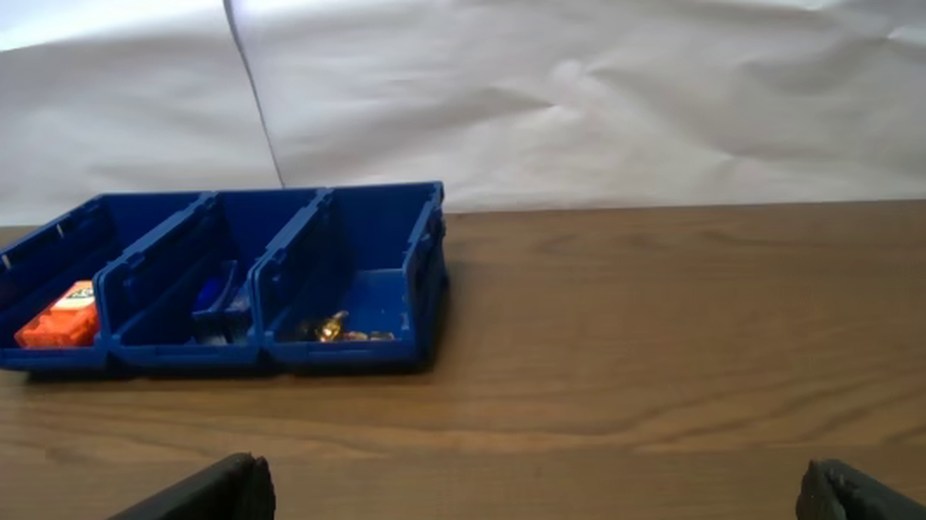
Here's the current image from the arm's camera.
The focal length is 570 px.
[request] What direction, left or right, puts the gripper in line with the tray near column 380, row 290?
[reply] Left.
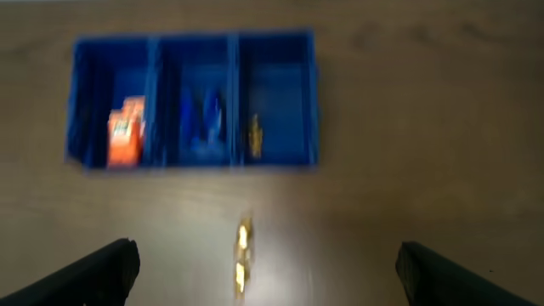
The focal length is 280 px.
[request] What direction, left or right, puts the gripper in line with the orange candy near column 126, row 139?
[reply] Left.
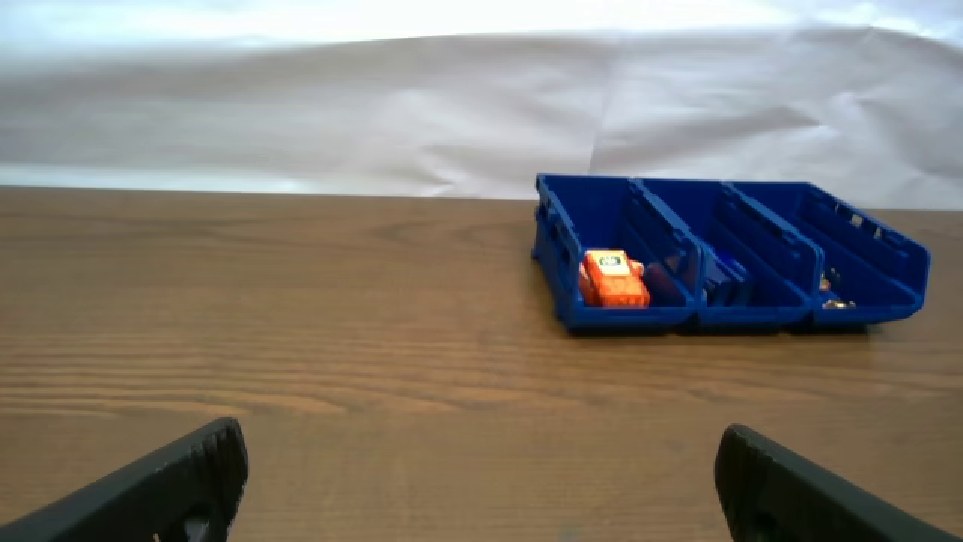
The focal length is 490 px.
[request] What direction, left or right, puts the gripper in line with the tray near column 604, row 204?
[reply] Right.
